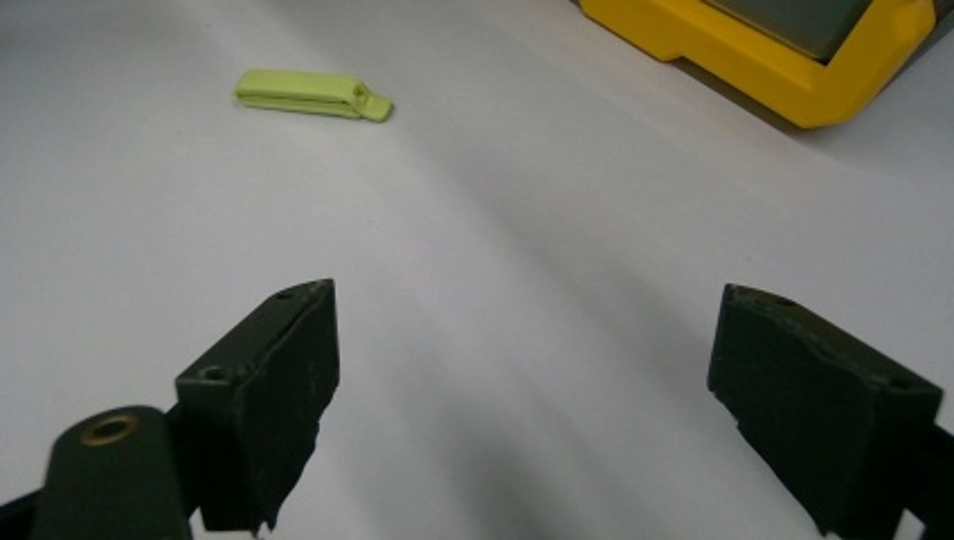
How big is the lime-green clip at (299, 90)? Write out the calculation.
Actual size ≈ 6.3 cm
Edge pixels: (237, 84), (387, 100)
Apparent size = √((387 - 237)² + (100 - 84)²) = 151 px
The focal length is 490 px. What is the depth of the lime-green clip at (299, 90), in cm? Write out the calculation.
Distance = focal length · actual size / apparent size = 490 · 6.3 / 151 = 20.4 cm
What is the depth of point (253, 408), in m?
0.064
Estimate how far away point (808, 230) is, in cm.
17.2
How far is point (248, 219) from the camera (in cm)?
17.9
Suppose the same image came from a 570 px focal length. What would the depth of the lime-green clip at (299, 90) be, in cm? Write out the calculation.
Distance = focal length · actual size / apparent size = 570 · 6.3 / 151 = 23.8 cm
